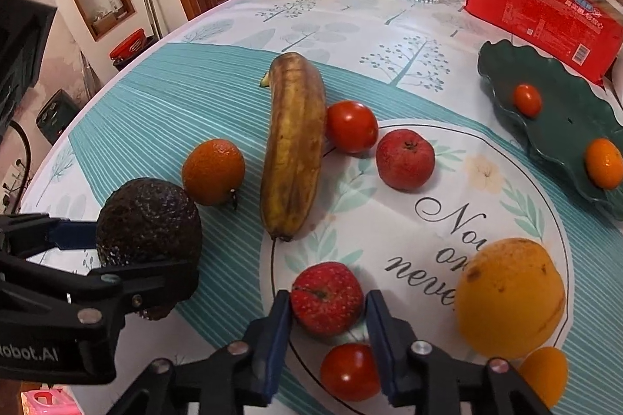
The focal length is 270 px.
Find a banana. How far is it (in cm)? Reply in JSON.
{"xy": [293, 147], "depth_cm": 12.5}
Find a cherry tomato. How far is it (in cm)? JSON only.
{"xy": [349, 373], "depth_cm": 9.6}
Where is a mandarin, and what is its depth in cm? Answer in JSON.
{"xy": [213, 171], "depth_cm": 13.1}
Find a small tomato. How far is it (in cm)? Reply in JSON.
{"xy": [528, 100], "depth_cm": 15.9}
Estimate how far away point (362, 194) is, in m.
0.153
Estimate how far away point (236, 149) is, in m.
0.139
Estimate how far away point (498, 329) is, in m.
0.080
